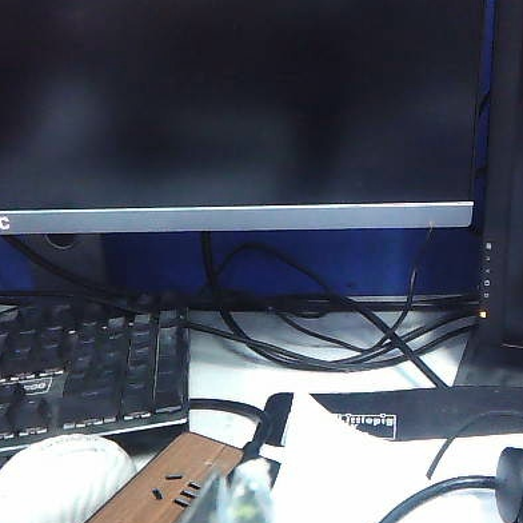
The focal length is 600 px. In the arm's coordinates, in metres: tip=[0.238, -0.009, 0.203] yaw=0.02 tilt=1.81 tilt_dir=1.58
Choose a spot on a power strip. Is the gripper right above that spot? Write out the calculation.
Power strip: at (150, 503)
Where the gripper would land: below the picture
Gap right in the picture ~ -0.070 m
Gap up in the picture ~ 0.168 m
Picture right, in the arm's axes = (cos(yaw), sin(yaw)) = (cos(0.02), sin(0.02)) = (1.000, 0.020)
Picture up, in the arm's axes = (-sin(yaw), cos(yaw)) = (-0.020, 1.000)
Move = gap right * picture right + gap up * picture up = -0.070 * (1.000, 0.020) + 0.168 * (-0.020, 1.000) = (-0.073, 0.167) m
Target = tip + move = (0.238, -0.009) + (-0.073, 0.167) = (0.165, 0.158) m
Length of the move = sqrt((-0.073)**2 + 0.167**2) = 0.182 m
Lined up (within 0.02 m)? 0.182 >= 0.02, so no
